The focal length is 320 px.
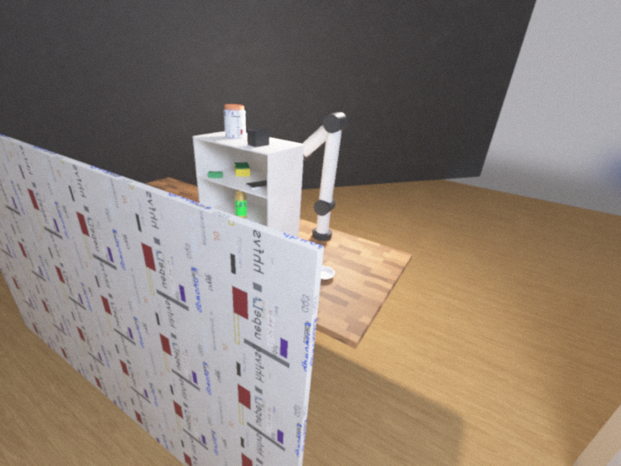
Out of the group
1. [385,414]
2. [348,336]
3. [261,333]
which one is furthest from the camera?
[385,414]

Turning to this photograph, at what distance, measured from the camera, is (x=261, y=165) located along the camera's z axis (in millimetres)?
1440

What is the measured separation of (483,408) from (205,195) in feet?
5.527

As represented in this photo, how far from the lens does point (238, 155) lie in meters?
1.490

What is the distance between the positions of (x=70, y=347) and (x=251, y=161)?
1226mm

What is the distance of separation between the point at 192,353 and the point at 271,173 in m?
0.645

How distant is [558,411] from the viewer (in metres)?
1.563

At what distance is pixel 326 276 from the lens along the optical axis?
1330 mm

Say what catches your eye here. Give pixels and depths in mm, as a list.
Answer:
- bottle (241,204): 1349 mm
- box (258,137): 1172 mm
- jar (234,121): 1258 mm
- sponge (241,169): 1370 mm

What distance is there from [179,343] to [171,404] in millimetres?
357

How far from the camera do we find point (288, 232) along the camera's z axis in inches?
54.49

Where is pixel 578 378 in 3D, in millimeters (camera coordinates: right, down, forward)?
(1488, 807, 1750)

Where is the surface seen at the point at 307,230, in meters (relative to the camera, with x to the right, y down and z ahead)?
(-0.019, -0.015, 1.710)

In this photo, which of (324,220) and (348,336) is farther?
(324,220)

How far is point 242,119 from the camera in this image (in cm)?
127.3

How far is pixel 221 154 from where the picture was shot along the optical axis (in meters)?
1.431

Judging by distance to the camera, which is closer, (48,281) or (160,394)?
(160,394)

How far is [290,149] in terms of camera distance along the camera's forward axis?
1.214 metres
